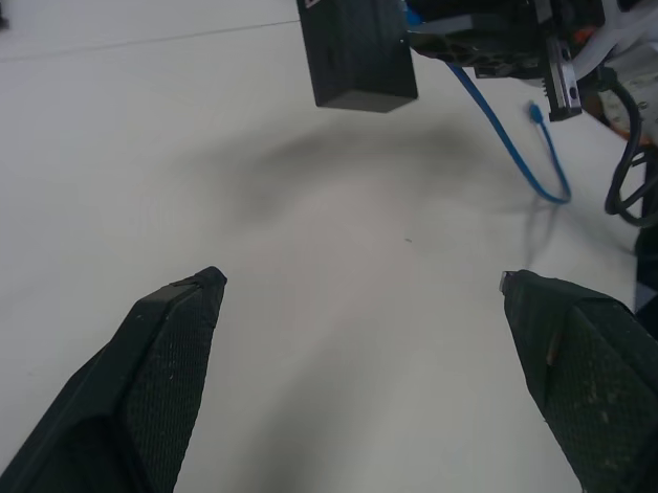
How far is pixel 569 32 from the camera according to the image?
0.180 metres

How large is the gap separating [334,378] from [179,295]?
0.380 ft

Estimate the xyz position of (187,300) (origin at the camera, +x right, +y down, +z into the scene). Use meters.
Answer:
(-0.027, 0.010, 0.079)

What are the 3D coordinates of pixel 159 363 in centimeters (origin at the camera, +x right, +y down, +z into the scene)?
(-2.7, 1.9, 6.6)

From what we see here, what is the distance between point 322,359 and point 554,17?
0.179 meters

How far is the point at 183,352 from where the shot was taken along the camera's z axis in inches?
2.99

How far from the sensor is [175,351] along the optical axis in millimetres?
72

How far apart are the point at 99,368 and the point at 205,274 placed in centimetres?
4.1

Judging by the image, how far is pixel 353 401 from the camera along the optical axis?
178mm

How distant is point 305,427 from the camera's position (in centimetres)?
16.0

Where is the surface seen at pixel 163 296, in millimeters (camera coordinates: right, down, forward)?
(-31, 10, 78)

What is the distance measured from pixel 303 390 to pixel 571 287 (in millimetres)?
117

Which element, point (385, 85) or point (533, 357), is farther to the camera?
point (385, 85)

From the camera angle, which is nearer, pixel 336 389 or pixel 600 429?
pixel 600 429

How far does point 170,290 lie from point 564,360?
0.251ft

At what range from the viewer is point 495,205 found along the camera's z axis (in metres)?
0.325

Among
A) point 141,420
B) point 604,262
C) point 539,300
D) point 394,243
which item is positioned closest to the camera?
point 141,420

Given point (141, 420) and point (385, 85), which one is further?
point (385, 85)

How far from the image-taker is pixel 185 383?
0.077m

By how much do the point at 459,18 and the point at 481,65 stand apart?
32mm

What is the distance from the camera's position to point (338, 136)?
29.6cm

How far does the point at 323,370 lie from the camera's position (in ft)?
0.587

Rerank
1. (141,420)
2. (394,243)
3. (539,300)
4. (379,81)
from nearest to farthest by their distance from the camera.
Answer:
(141,420), (539,300), (379,81), (394,243)
